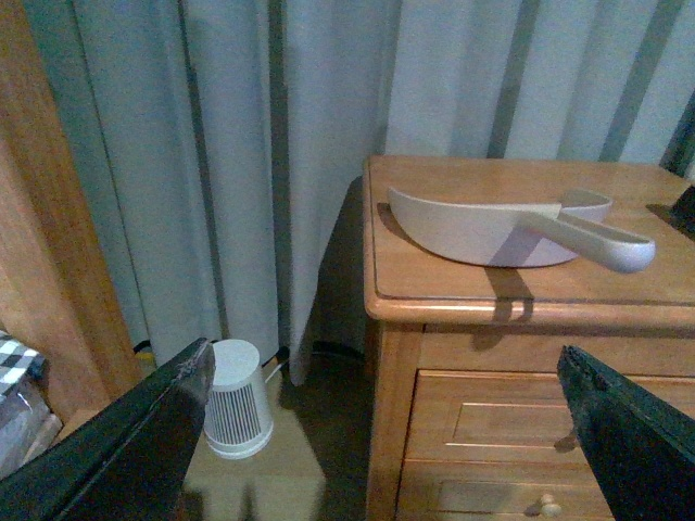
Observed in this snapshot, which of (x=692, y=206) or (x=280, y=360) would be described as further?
(x=280, y=360)

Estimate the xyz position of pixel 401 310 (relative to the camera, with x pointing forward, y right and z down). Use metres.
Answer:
(0.384, 0.048, 0.039)

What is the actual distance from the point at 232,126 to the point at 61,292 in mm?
420

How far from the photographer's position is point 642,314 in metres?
0.39

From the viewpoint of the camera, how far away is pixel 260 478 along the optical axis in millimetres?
777

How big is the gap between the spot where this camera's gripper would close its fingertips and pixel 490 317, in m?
0.30

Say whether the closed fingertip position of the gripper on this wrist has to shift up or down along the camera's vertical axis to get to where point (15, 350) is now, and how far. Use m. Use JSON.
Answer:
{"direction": "down", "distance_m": 0.044}

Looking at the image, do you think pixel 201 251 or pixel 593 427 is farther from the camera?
pixel 201 251

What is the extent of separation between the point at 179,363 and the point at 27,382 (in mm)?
327

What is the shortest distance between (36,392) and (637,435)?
0.40m

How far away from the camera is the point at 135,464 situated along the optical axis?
0.07 metres

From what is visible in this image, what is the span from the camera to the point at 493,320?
383 millimetres

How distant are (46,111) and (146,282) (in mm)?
575

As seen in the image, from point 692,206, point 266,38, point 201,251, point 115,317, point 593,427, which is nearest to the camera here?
point 593,427

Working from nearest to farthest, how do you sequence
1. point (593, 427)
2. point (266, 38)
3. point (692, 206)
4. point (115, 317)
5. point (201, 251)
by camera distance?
point (593, 427), point (115, 317), point (692, 206), point (266, 38), point (201, 251)

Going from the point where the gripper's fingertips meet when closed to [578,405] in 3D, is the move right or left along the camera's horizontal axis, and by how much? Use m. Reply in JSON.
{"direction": "right", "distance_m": 0.042}

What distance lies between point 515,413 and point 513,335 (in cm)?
10.1

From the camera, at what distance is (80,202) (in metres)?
0.34

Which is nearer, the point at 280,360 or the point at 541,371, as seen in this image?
the point at 541,371

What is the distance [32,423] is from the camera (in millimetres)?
328

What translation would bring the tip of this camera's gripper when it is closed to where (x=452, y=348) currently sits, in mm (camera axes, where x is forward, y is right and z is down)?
(310, 91, 57)

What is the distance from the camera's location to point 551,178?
26.22 inches

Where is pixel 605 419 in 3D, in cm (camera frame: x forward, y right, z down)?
(8.6, 5.2, 3.0)

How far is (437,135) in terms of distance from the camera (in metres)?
0.72

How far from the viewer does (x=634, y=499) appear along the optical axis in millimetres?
79

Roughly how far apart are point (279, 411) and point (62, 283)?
662mm

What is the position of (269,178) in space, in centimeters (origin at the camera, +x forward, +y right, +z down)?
(75.4, -13.4, -15.4)
